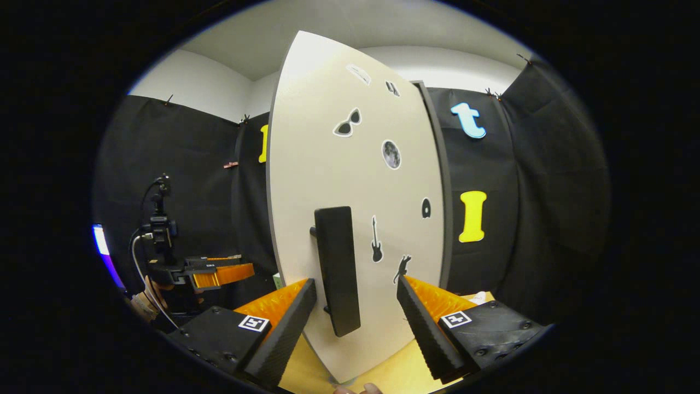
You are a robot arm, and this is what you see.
**Question:** Which one is more in the foreground, point column 447, row 107 or point column 334, row 266?
A: point column 447, row 107
B: point column 334, row 266
**Answer:** B

**Question:** What's the camera's distance to point column 223, row 108?
A: 1115 millimetres
B: 2451 millimetres
**Answer:** A

**Question:** Could you check which is nearer to the camera, point column 461, row 305 or point column 310, row 281?
A: point column 310, row 281
B: point column 461, row 305
**Answer:** B

**Question:** Can you estimate how far point column 263, row 109 is from point column 310, row 281?
A: 3797 millimetres
B: 1745 millimetres
**Answer:** B

**Question:** What's the distance from my viewpoint to point column 304, row 219?
A: 247 millimetres
B: 136 millimetres
**Answer:** B

**Question:** Between point column 223, row 108 and point column 334, row 266, what's the distance?
A: 1090 millimetres
B: 1902 millimetres
**Answer:** B

